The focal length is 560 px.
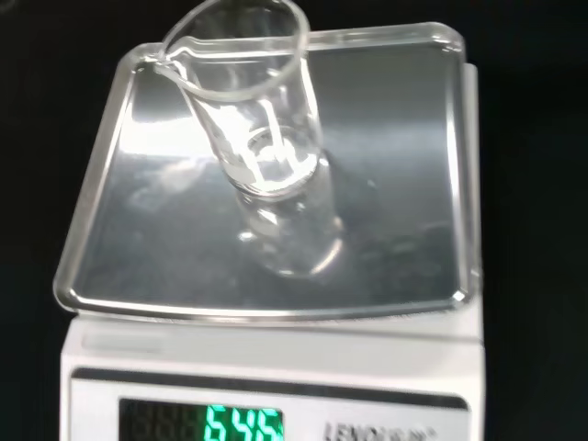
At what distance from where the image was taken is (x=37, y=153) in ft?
1.180

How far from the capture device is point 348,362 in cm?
24.1

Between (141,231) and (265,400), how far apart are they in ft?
0.320

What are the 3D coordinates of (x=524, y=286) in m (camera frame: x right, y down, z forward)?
(0.116, 0.033, 0.289)

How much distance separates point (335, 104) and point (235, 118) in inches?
2.33

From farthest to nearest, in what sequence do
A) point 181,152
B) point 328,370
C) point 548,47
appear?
1. point 548,47
2. point 181,152
3. point 328,370

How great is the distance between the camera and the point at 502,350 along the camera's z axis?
0.909ft

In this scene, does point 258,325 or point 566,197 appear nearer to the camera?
point 258,325

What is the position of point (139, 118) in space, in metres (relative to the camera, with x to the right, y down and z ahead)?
(-0.085, -0.055, 0.303)

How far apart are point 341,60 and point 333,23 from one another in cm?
9.0

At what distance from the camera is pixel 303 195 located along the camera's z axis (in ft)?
0.871

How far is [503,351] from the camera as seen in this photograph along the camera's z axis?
0.908ft

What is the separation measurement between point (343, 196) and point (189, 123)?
0.094 m

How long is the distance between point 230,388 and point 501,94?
23.2 centimetres

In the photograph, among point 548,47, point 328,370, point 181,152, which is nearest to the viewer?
point 328,370

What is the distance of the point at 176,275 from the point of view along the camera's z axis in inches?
10.05

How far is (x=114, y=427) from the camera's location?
0.260 m

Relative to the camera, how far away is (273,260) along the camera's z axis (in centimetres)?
25.2

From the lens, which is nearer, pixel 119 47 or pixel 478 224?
pixel 478 224

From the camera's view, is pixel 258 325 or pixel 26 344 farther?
pixel 26 344

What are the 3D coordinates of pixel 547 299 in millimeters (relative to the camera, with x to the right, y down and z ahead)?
(126, 40, 284)

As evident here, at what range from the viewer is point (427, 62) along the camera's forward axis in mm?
288

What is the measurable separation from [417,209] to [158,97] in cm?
15.4
